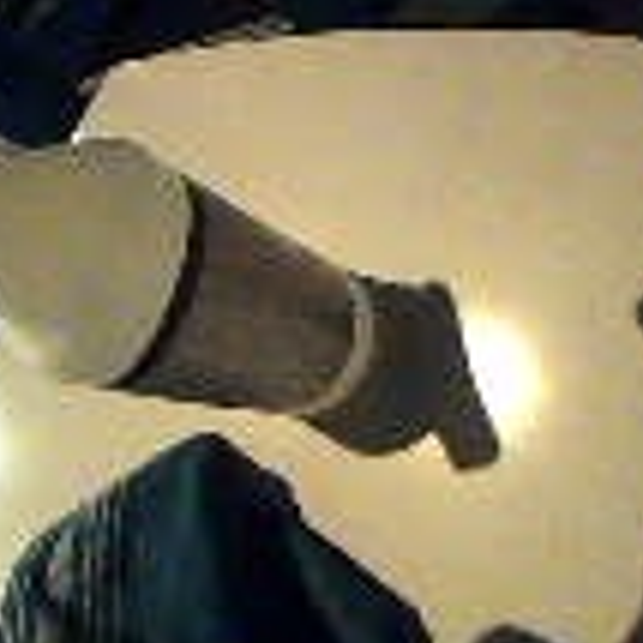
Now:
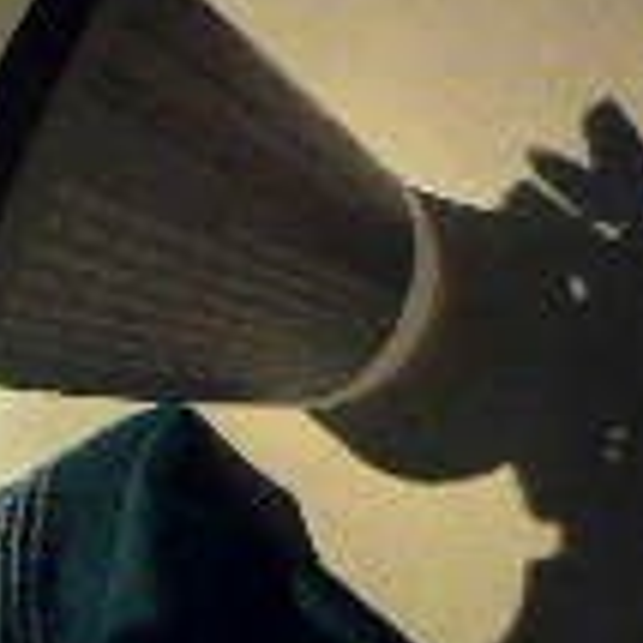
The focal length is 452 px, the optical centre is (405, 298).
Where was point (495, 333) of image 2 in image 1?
[399, 362]
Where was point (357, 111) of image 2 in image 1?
[314, 226]
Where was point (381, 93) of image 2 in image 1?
[328, 212]
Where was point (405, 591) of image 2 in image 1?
[359, 530]
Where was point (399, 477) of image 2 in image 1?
[351, 456]
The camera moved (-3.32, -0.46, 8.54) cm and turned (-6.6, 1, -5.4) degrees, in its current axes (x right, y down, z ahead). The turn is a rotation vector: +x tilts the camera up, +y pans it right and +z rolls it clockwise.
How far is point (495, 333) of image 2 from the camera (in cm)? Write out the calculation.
Same point in image 1: (399, 362)
Lens distortion: small
With the camera's turn undone = (399, 362) rotated by (6.6, -1, 5.4) degrees = (388, 308)
Disparity in x = 388 - 495 = -107 px
Pixels from centre = 388 - 405 = -17 px
Depth = (focal length * move right - pixels from centre * move ahead) / disparity = (452 * (-3.32) - (-17) * 8.54) / (-107) = (-1500.64 - (-145.18)) / (-107) = -1355.46 / (-107) = 12.7 cm
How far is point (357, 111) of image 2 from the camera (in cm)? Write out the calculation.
Same point in image 1: (314, 226)
Lens distortion: too large to triangulate
Depth ~ 16.6 cm
